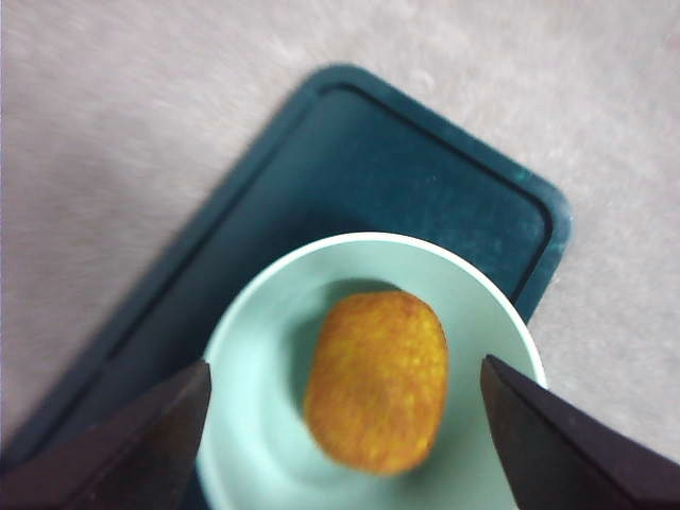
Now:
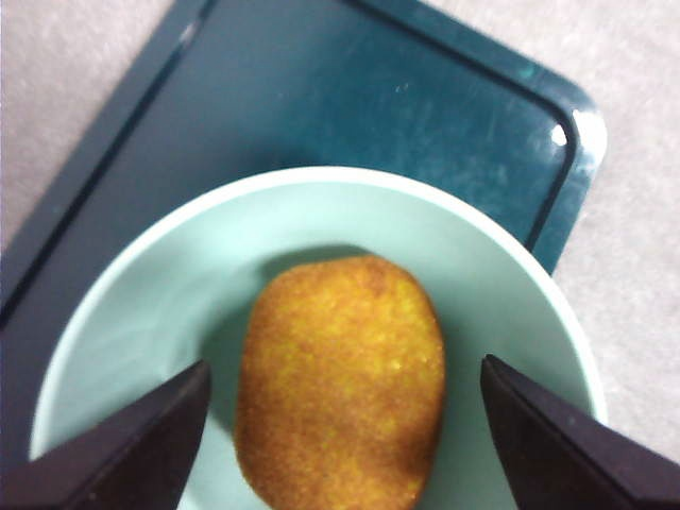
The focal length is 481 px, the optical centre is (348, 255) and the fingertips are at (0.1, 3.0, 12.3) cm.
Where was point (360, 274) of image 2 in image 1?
[398, 302]
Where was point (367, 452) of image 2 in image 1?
[394, 415]
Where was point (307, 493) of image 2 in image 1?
[353, 441]
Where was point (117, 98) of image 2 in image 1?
[235, 170]
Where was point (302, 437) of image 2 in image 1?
[353, 402]
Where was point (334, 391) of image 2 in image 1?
[376, 373]
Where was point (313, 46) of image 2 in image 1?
[371, 147]
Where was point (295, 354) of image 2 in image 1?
[353, 348]
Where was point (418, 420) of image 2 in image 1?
[428, 397]
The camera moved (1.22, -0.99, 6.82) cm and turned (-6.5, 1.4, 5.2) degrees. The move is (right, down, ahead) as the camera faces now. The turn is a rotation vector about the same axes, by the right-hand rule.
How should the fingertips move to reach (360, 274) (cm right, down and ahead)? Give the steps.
Same point in image 1: (398, 302)
Lens distortion: small
With the camera's turn undone = (398, 302) rotated by (6.5, -1.4, -5.2) degrees = (388, 243)
Shift in y = 243 - 274 = -31 px
Pixels from centre = 243 - 255 = -12 px
Depth = (focal length * move down - pixels from centre * move ahead) / shift = (481 * (-0.99) - (-12) * 6.82) / (-31) = (-476.19 - (-81.84)) / (-31) = -394.35 / (-31) = 12.7 cm
Right of the camera = (x - centre x) * depth / focal length = (360 - 348) * 12.7 / 481 = 0.3 cm
Down from the camera = (y - centre y) * depth / focal length = (274 - 255) * 12.7 / 481 = 0.5 cm
From the fingertips = (right, down, depth) - fingertips = (0.3, 0.5, 12.7) - (0.1, 3.0, 12.3) = (0.2, -2.5, 0.4) cm
Would the fingertips close on that exact spot? no
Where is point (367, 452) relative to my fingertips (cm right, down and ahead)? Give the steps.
Same point in image 1: (394, 415)
Lens distortion: small
With the camera's turn undone = (394, 415) rotated by (6.5, -1.4, -5.2) degrees = (392, 352)
Shift in y = 352 - 452 = -100 px
Pixels from centre = 352 - 255 = 97 px
Depth = (focal length * move down - pixels from centre * move ahead) / shift = (481 * (-0.99) - 97 * 6.82) / (-100) = (-476.19 - 661.54) / (-100) = -1137.73 / (-100) = 11.4 cm
Right of the camera = (x - centre x) * depth / focal length = (367 - 348) * 11.4 / 481 = 0.5 cm
Down from the camera = (y - centre y) * depth / focal length = (452 - 255) * 11.4 / 481 = 4.7 cm
From the fingertips = (right, down, depth) - fingertips = (0.5, 4.7, 11.4) - (0.1, 3.0, 12.3) = (0.4, 1.7, -0.9) cm
Would the fingertips close on that exact spot? maybe
